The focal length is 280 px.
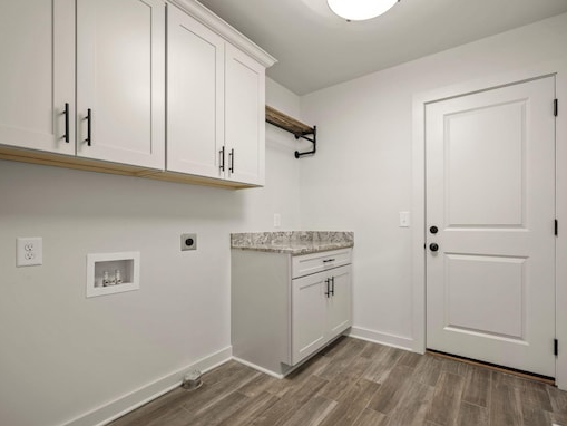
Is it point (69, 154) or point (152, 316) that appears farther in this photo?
point (152, 316)

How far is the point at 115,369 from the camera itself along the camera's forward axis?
163 centimetres

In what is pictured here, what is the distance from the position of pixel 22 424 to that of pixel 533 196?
10.1ft

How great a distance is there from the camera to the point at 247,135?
6.66 ft

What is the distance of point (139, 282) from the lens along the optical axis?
1756mm

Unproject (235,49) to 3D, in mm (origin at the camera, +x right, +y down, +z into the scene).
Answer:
(-307, -1094, 1933)

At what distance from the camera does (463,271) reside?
201cm

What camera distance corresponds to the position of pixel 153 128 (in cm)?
153

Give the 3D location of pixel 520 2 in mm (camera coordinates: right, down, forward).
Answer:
(1491, -1314, 1628)

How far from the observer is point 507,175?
6.06 feet

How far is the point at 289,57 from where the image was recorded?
236 centimetres

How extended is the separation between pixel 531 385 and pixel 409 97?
2294mm

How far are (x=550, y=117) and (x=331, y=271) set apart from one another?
6.14 feet

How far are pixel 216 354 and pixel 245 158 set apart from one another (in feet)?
4.83

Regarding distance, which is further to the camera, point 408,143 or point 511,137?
point 408,143

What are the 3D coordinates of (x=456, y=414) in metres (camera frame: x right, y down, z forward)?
(0.98, 1.14, 1.45)

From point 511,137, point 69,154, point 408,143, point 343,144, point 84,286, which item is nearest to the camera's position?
point 69,154

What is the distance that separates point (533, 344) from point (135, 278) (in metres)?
2.63

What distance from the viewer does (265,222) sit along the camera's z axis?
2628mm

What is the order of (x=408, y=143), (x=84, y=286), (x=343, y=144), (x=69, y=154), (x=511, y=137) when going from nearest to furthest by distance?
1. (x=69, y=154)
2. (x=84, y=286)
3. (x=511, y=137)
4. (x=408, y=143)
5. (x=343, y=144)

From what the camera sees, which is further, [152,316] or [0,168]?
[152,316]

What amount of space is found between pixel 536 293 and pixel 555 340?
307mm

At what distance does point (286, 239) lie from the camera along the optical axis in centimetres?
283
